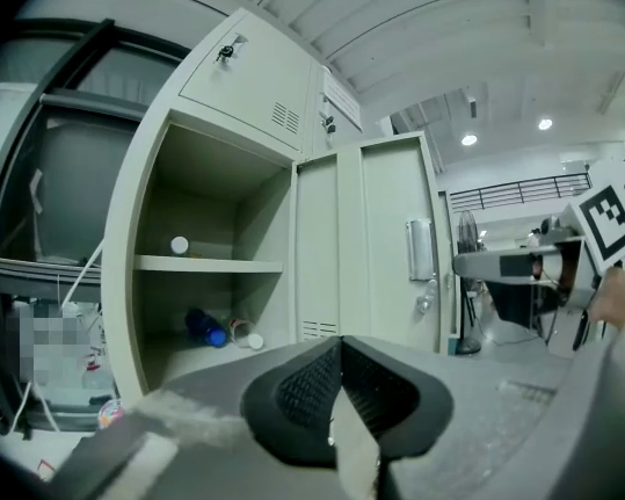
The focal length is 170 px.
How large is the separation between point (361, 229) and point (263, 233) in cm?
28.4

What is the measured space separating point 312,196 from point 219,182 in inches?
11.95

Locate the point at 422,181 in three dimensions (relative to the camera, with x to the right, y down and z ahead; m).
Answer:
(0.166, -0.106, 0.224)

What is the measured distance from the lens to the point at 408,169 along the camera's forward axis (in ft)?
0.775

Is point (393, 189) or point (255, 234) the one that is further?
point (255, 234)

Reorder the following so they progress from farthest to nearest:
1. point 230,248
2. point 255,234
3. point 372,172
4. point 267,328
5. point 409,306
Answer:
point 230,248
point 255,234
point 267,328
point 372,172
point 409,306

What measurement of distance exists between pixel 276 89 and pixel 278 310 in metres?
0.504

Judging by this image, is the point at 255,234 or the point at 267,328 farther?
the point at 255,234

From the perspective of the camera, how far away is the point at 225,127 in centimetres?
24.6

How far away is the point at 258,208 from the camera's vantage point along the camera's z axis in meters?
0.499

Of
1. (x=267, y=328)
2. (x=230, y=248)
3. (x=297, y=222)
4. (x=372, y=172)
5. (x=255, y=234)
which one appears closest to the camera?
(x=372, y=172)

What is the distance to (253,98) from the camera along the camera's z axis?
0.911ft

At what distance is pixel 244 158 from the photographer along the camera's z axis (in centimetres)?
33.6

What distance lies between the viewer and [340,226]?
28.3 centimetres

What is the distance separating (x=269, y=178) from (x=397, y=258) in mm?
375

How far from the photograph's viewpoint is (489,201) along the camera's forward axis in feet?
10.074

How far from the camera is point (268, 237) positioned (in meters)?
0.438

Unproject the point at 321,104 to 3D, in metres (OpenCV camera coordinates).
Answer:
(0.016, -0.424, 0.422)

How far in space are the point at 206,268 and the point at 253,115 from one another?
0.949 feet

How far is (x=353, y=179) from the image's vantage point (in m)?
0.275

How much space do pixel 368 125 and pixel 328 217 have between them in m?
0.616

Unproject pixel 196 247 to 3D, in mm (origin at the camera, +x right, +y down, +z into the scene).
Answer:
(-397, -6, 554)

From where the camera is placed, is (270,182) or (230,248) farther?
(230,248)
